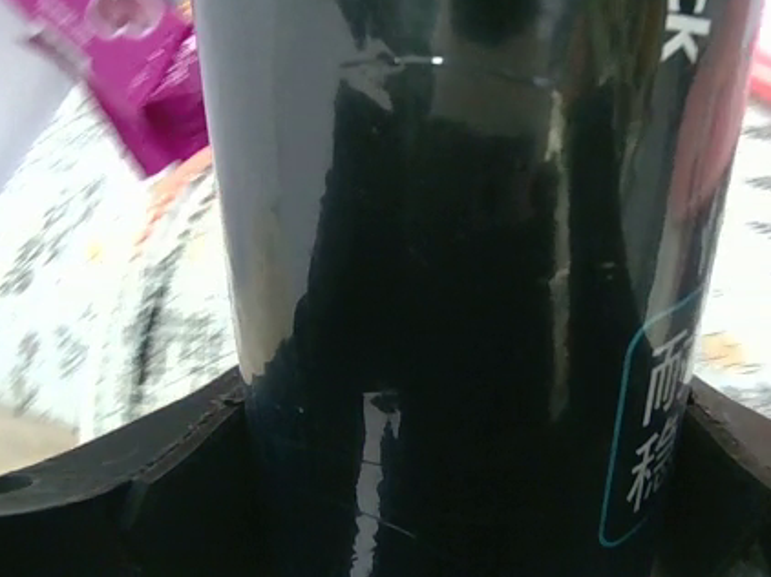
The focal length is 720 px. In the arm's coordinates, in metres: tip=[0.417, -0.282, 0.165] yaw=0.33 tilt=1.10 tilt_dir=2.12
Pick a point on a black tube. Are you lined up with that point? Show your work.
Black tube: pixel (477, 31)
Going straight down, the gripper lands at: (461, 360)
Offset right in the image ≈ 0.038 m
Offset up in the image ≈ 0.023 m
Image right, in the arm's axes = (cos(yaw), sin(yaw)) = (cos(0.33), sin(0.33)) = (0.946, 0.324)
Image up, in the arm's axes = (-sin(yaw), cos(yaw)) = (-0.324, 0.946)
Move = offset right × image right + offset up × image up = 0.038 × (0.946, 0.324) + 0.023 × (-0.324, 0.946) = (0.028, 0.034) m
Target = tip + move = (0.417, -0.282) + (0.028, 0.034) = (0.445, -0.248) m
Distance to move = √(0.028² + 0.034²) = 0.044 m
Lined up (within 0.02 m)? 0.044 ≥ 0.02, so no
